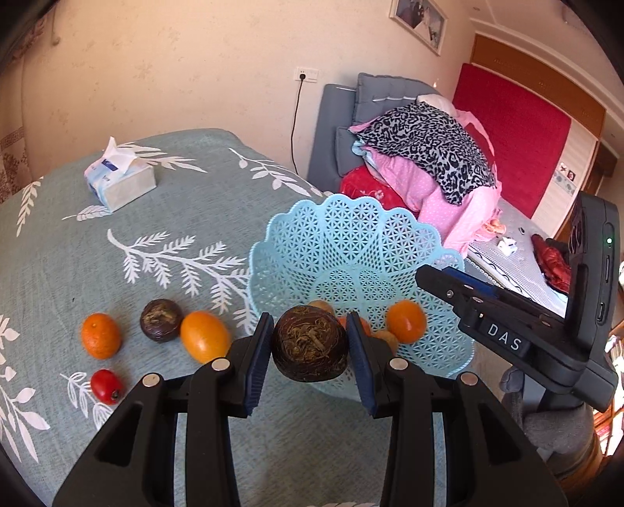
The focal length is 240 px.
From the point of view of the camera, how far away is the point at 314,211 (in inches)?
10.00

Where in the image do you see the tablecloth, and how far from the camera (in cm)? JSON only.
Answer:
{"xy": [175, 218], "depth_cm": 27.9}

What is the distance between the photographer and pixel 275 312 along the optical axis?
177mm

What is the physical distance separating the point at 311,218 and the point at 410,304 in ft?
0.435

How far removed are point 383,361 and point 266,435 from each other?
118mm

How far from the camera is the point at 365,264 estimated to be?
0.892ft

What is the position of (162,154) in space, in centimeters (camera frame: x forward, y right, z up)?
(39.2, -30.0, 21.1)

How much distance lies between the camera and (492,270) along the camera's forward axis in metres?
0.952

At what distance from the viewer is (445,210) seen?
103.3 cm

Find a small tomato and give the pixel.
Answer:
[107, 386]

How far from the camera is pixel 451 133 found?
1.114 m

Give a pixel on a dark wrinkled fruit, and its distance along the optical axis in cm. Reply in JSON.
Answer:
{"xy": [309, 343], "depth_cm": 10.3}

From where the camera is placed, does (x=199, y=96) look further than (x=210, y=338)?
Yes

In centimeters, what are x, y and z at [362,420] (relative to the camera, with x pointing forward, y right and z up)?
(15.2, 4.1, -12.6)

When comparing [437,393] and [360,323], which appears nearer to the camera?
[437,393]

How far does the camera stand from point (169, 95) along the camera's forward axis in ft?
2.495

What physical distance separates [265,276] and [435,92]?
255.3cm

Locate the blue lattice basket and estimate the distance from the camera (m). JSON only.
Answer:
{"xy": [350, 249], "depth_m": 0.273}

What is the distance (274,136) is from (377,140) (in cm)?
61.8

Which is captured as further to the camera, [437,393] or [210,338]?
[210,338]

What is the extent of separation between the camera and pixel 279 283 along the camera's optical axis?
0.701ft
